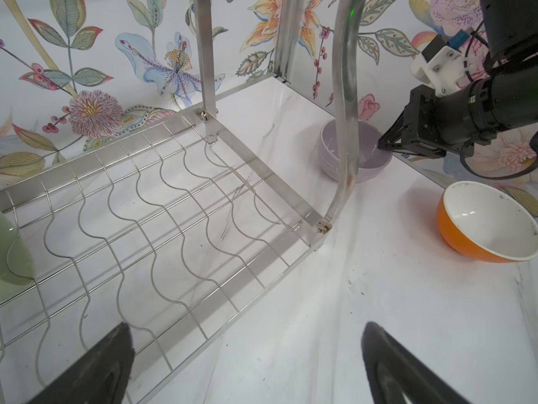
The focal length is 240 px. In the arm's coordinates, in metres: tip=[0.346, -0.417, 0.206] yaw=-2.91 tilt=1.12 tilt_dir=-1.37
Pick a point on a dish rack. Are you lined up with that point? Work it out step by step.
Dish rack: pixel (164, 229)
Going straight down, the gripper lands at: (235, 374)
Error right in the picture ≈ -0.106 m
Error up in the picture ≈ 0.163 m
Picture right, in the arm's axes = (cos(yaw), sin(yaw)) = (cos(-2.91), sin(-2.91)) = (-0.973, -0.230)
Picture up, in the arm's axes = (-sin(yaw), cos(yaw)) = (0.230, -0.973)
Move = error right · picture right + error up · picture up = -0.106 · (-0.973, -0.230) + 0.163 · (0.230, -0.973) = (0.141, -0.134) m
Goal = tip + move = (0.346, -0.417) + (0.141, -0.134) = (0.487, -0.551) m
Length of the move = √(0.141² + (-0.134)²) = 0.195 m
Lined up (within 0.02 m)? 0.195 ≥ 0.02, so no
